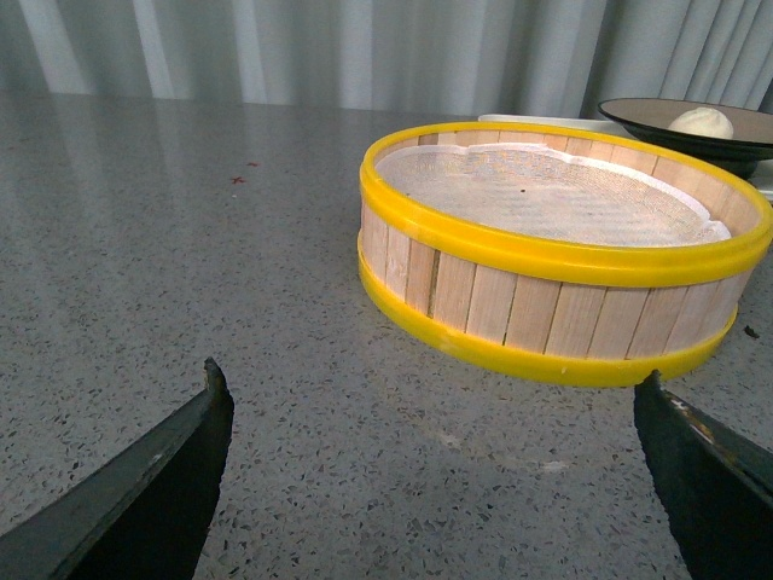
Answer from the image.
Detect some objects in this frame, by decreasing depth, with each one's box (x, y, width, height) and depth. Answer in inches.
1. cream dough ball: [668, 108, 65, 31], 16.1 in
2. round wooden yellow-rimmed container: [358, 122, 415, 265], 8.0 in

